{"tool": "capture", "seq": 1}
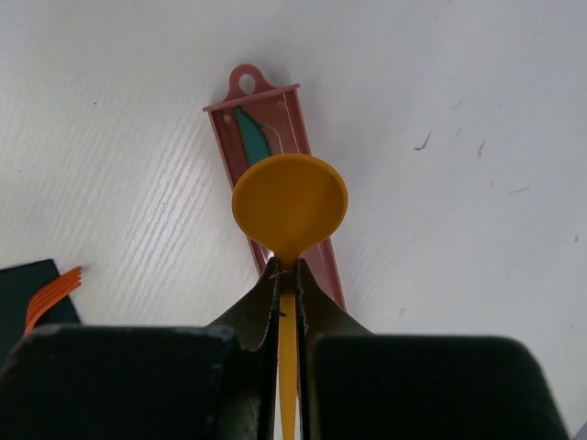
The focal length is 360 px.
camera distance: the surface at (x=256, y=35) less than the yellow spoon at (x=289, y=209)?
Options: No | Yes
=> No
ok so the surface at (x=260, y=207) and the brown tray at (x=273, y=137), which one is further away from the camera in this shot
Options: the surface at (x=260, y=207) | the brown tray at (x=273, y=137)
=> the brown tray at (x=273, y=137)
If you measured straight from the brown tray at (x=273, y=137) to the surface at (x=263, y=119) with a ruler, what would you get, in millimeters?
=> 12 mm
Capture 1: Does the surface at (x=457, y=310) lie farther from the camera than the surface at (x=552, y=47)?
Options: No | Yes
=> Yes
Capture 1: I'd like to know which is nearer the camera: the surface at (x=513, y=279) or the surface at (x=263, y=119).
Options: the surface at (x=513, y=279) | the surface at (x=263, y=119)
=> the surface at (x=263, y=119)
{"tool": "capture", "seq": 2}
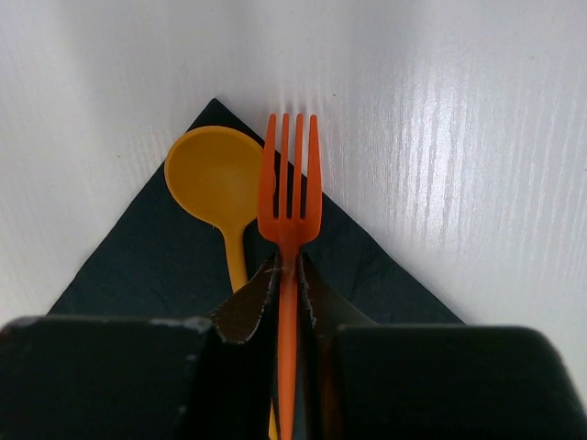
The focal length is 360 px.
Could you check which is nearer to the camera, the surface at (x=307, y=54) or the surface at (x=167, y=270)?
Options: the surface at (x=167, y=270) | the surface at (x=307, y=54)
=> the surface at (x=307, y=54)
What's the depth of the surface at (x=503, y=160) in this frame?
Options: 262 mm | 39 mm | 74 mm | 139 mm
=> 139 mm
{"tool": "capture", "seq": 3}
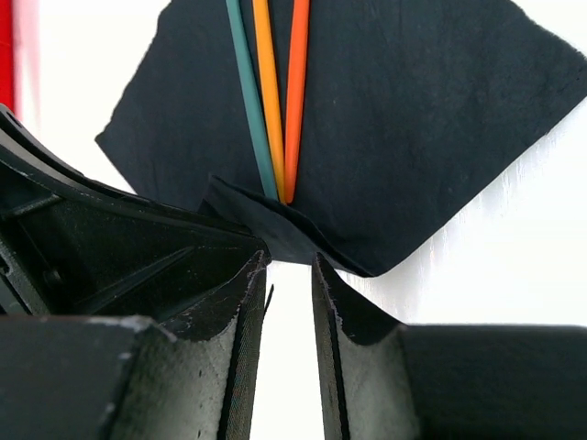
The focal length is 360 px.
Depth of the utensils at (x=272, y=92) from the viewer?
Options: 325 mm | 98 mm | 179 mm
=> 179 mm
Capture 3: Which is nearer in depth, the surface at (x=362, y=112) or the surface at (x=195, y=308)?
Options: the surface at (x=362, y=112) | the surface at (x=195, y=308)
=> the surface at (x=195, y=308)
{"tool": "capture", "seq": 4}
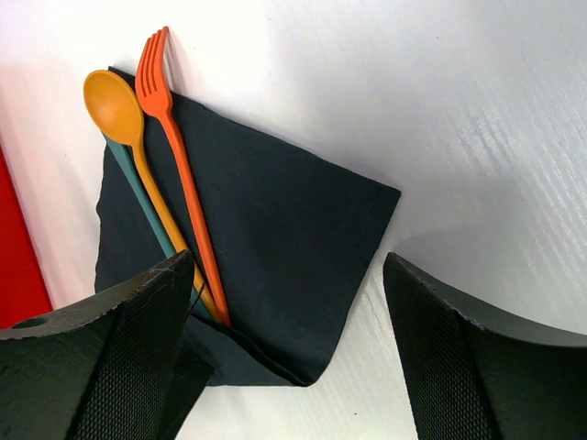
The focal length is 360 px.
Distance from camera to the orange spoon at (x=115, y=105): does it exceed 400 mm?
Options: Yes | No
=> No
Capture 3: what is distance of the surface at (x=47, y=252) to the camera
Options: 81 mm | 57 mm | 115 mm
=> 115 mm
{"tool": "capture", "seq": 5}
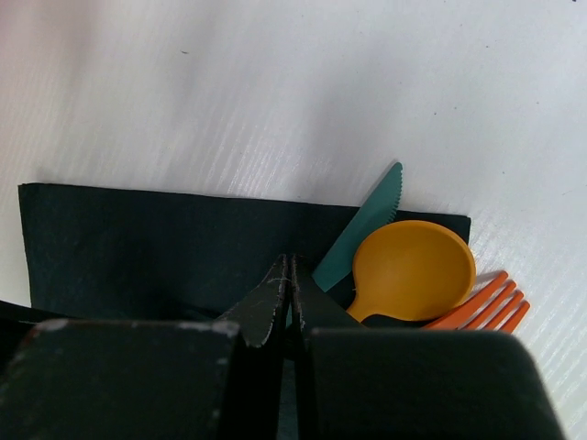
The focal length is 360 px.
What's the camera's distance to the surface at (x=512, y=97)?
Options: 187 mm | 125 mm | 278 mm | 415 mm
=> 125 mm
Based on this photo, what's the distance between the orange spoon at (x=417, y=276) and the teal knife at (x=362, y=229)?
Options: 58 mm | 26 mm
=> 26 mm
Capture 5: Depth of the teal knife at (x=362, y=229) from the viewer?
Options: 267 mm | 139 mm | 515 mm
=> 139 mm
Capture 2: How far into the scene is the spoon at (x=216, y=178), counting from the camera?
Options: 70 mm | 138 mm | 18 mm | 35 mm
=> 138 mm
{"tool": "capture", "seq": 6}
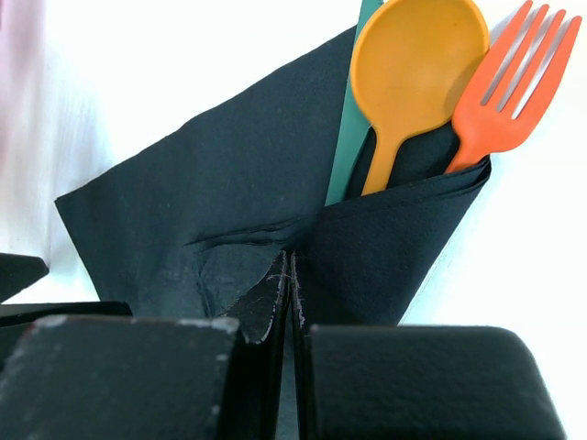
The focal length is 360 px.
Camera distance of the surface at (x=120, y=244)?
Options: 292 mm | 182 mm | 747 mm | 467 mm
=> 182 mm
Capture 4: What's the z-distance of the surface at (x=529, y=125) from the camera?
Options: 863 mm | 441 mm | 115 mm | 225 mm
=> 115 mm
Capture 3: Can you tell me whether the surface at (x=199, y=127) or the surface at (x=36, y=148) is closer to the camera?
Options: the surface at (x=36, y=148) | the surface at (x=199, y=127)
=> the surface at (x=36, y=148)
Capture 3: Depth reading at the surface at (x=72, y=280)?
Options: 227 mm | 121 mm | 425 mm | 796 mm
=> 121 mm
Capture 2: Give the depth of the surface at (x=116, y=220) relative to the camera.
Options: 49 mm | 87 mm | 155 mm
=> 155 mm
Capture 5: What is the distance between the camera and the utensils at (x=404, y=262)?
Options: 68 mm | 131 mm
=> 131 mm
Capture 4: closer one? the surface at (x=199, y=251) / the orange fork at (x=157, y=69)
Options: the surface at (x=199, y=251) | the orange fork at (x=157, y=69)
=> the orange fork at (x=157, y=69)
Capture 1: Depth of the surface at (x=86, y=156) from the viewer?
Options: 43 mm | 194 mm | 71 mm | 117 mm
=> 194 mm
